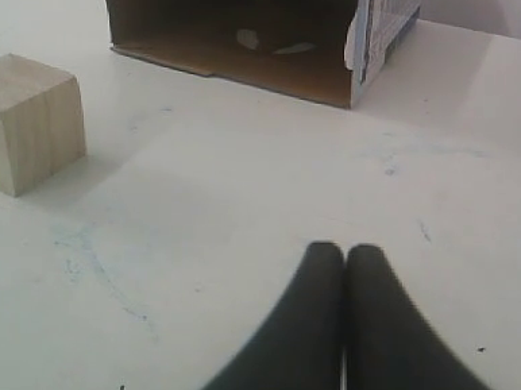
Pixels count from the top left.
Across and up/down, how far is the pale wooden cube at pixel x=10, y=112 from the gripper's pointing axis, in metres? Left by 0.20 metres, down by 0.07 metres.
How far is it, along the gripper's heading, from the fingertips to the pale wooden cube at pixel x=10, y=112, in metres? Roughly 0.28 metres.
